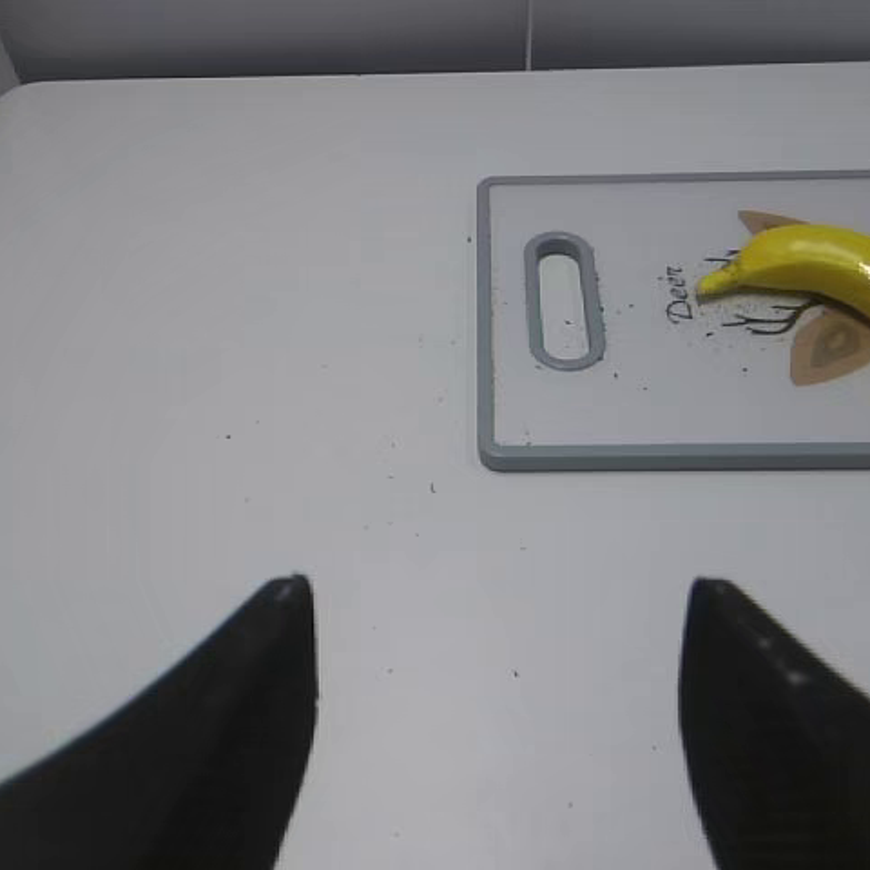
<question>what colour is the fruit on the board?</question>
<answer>yellow</answer>
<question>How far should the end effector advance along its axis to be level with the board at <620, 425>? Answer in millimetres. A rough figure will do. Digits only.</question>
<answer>302</answer>
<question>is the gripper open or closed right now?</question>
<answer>open</answer>
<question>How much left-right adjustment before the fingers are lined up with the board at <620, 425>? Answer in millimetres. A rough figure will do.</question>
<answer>64 to the right</answer>
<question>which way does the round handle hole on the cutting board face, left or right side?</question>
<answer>The handle hole is on the left side, but it's an elongated slot, not round.</answer>
